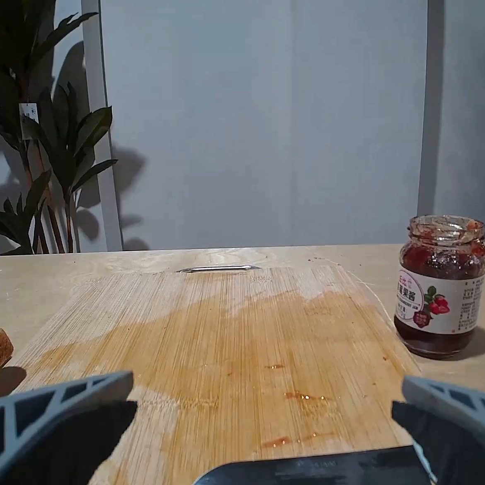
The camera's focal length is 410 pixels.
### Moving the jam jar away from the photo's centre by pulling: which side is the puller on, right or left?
right

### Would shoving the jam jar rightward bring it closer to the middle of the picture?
no

